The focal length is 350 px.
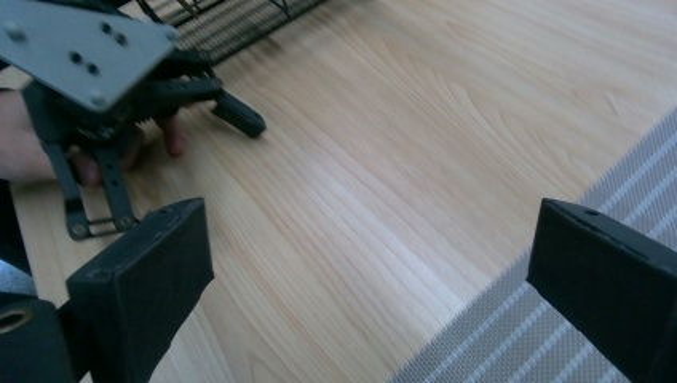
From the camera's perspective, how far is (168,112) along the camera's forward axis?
264 millimetres

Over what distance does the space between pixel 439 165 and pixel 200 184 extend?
0.580ft

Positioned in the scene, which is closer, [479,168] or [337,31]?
[479,168]

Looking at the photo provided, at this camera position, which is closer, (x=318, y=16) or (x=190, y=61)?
(x=190, y=61)

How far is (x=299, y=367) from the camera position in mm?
188

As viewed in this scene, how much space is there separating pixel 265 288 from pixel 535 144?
20.2 centimetres

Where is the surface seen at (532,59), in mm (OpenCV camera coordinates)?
(155, -105, 273)

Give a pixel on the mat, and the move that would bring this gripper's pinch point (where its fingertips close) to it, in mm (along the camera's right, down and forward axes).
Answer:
[511, 335], offset (82, 67, 66)

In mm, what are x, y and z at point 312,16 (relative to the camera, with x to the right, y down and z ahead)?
(-25, -178, 350)

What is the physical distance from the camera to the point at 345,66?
30.3 cm

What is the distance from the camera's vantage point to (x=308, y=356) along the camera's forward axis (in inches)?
7.49

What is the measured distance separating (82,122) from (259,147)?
0.372 feet

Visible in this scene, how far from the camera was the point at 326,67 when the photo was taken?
1.006 ft

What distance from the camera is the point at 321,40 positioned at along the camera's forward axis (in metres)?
0.328

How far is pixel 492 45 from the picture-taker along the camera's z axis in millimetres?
288

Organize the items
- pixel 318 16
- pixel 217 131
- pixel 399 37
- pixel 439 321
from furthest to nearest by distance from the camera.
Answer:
pixel 318 16 > pixel 399 37 > pixel 217 131 > pixel 439 321

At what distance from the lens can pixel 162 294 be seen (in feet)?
0.225

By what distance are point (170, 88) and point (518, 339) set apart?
0.851ft
